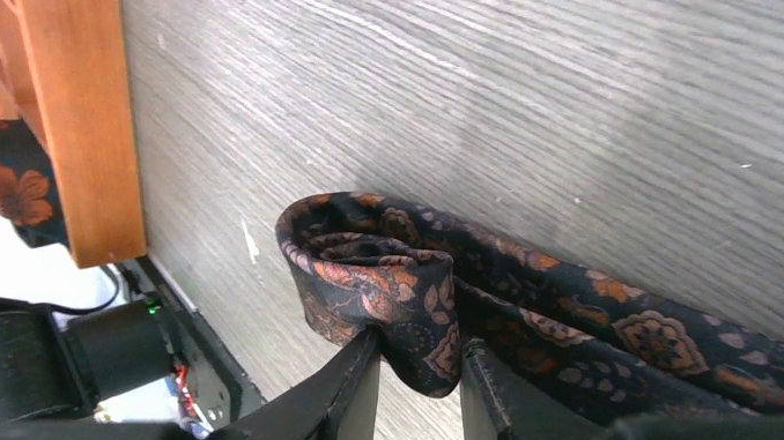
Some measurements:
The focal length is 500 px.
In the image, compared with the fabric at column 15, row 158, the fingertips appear lower.
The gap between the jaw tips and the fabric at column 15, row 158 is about 32cm.
